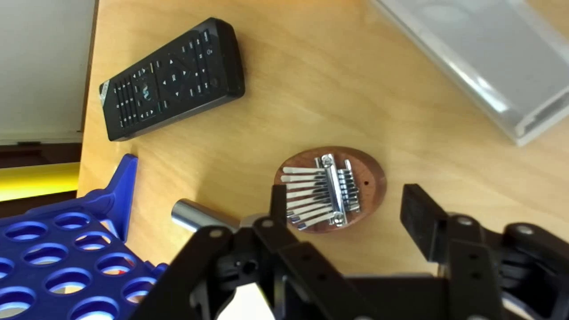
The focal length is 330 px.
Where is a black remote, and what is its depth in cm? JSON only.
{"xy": [186, 79], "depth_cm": 23.8}
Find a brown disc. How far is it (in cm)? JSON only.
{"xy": [370, 180], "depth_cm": 18.6}
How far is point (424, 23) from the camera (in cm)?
13.2
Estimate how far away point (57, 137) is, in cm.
191.1
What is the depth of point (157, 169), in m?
0.316
